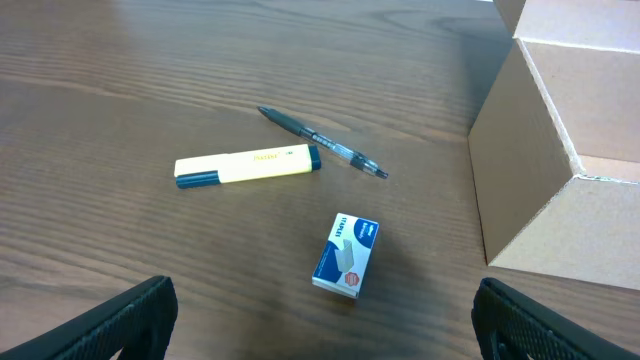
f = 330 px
Making a two-panel strip of the pen at (x=358, y=160) and the dark blue cap at (x=201, y=179) arranged as they are in the photo, which panel goes on the right, the pen at (x=358, y=160) or the dark blue cap at (x=201, y=179)? Answer: the pen
If a caption for this image read 'the dark blue cap at (x=201, y=179) is on the left, the pen at (x=358, y=160) is on the right', would the caption contain an error? Answer: no
